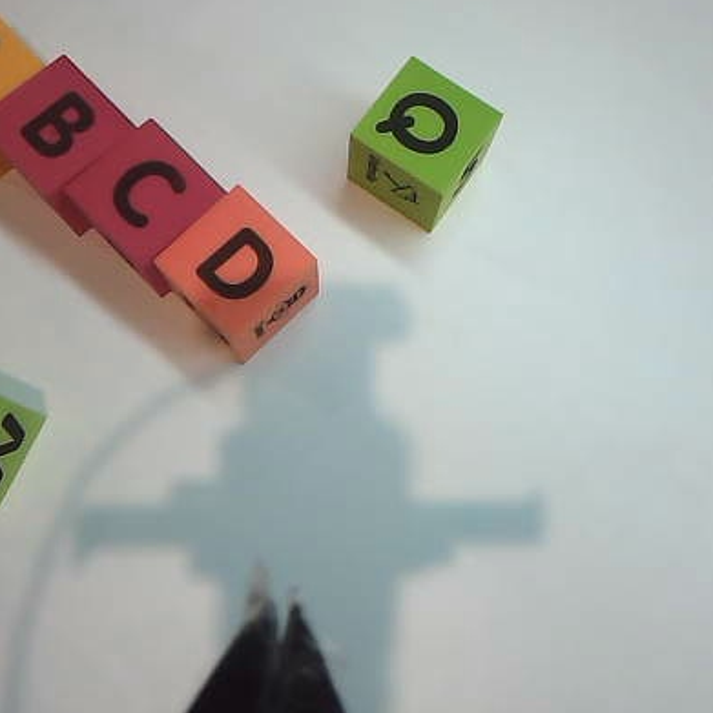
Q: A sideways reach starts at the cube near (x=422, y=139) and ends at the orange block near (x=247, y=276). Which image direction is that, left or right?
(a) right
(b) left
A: (b)
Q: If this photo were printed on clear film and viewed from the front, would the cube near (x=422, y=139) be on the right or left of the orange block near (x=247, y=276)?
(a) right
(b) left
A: (a)
